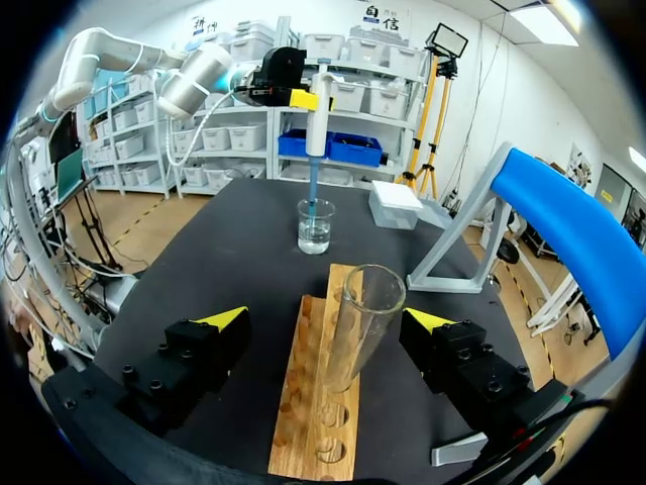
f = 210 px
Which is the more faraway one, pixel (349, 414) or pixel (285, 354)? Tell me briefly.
Looks like pixel (285, 354).

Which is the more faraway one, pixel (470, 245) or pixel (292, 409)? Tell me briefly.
Looks like pixel (470, 245).

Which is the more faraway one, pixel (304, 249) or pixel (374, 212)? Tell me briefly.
Looks like pixel (374, 212).

